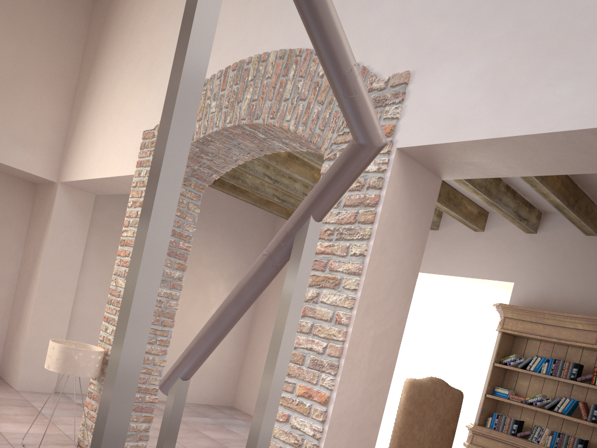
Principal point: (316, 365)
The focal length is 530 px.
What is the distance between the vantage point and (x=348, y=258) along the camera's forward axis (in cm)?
246

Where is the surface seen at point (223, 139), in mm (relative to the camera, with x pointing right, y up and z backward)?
(-618, 1502, -3520)

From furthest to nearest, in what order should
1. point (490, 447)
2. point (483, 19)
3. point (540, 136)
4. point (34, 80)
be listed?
point (34, 80)
point (490, 447)
point (483, 19)
point (540, 136)

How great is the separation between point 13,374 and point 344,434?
15.6 feet

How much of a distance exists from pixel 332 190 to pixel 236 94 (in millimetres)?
2815

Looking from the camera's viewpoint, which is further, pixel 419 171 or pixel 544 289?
pixel 544 289

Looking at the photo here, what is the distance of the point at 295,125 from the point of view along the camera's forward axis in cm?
284

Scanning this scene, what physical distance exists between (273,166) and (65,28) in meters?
2.73

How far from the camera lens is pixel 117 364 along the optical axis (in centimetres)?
64

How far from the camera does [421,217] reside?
8.42 ft

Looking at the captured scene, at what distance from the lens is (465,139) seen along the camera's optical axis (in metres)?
2.10

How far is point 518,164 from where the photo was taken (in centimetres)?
220

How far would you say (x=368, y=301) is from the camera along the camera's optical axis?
2436mm

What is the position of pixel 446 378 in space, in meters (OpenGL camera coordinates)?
(2.13, -0.21, -8.65)

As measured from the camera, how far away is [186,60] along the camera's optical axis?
0.62 m

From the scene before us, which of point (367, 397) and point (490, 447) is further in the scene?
point (490, 447)

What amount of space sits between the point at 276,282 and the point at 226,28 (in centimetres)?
404

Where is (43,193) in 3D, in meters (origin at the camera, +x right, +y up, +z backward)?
(-3.00, 1.88, -5.81)

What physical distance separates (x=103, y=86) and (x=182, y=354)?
4887 millimetres

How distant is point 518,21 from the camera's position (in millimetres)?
2001

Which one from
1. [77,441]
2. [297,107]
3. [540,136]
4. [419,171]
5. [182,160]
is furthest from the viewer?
[77,441]

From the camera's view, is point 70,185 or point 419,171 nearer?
point 419,171

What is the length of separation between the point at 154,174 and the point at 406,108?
6.60ft
